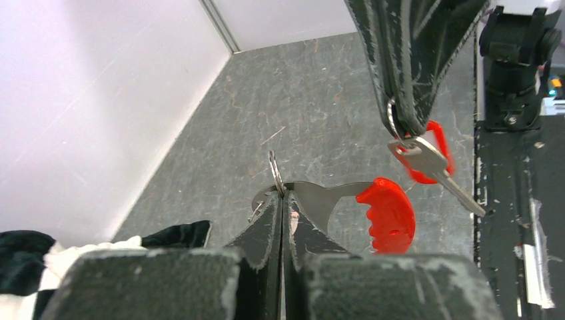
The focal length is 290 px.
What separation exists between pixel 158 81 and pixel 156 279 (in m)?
0.852

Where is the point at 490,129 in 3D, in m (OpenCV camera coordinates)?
(0.328, -0.050, 0.459)

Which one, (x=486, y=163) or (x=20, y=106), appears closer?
(x=486, y=163)

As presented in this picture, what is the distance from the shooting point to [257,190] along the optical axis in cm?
57.7

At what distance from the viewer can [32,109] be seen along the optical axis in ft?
1.815

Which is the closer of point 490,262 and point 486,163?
point 490,262

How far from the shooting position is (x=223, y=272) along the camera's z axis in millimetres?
32

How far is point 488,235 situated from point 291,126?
1.364 ft

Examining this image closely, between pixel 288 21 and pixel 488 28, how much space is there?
1.925 feet

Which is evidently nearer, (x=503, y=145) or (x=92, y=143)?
(x=503, y=145)

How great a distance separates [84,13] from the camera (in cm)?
62.1

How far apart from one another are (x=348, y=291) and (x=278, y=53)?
0.904 meters

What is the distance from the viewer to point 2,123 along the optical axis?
0.518 metres

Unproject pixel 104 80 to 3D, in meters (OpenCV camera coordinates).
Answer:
(-0.423, -0.187, 0.664)

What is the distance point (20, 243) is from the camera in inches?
16.75

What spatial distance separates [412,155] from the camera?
12.2 centimetres

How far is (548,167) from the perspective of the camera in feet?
1.299
